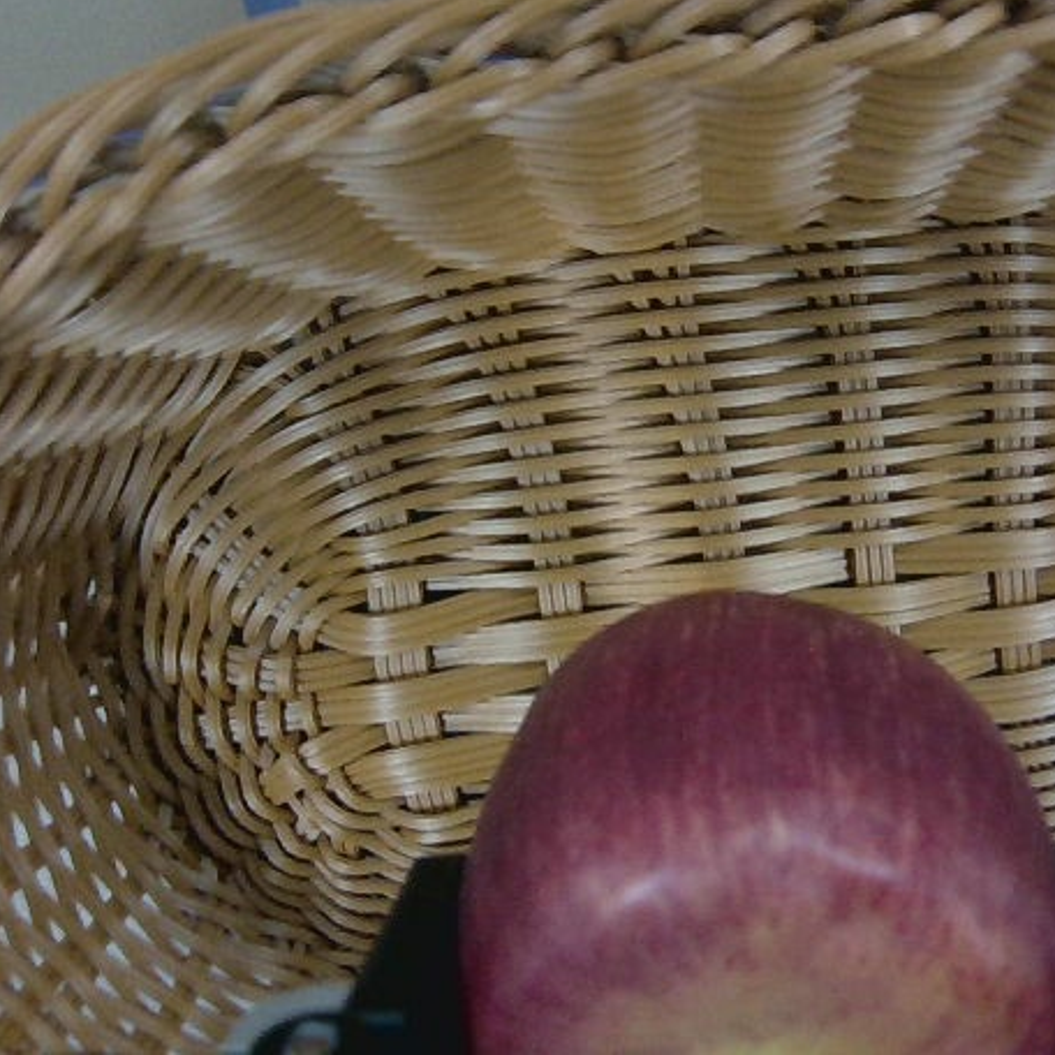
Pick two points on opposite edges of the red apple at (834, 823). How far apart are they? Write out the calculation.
Physical span ≈ 6.9 cm
Endpoints: (480, 823), (1044, 823)
Apparent span = 1044 - 480 = 564 px
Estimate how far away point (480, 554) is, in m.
0.210
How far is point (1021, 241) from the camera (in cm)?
20.8
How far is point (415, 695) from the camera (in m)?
0.217
